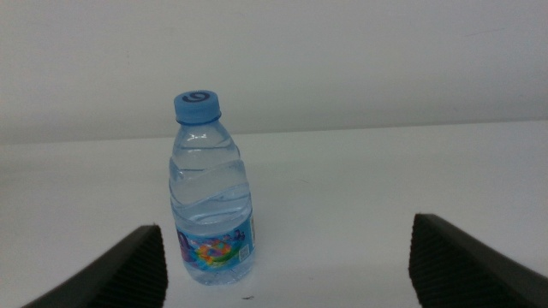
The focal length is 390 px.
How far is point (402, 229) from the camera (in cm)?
38.5
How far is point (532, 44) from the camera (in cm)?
58.7
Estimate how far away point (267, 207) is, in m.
0.425
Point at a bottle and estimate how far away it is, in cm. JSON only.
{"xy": [211, 210], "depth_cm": 29.2}
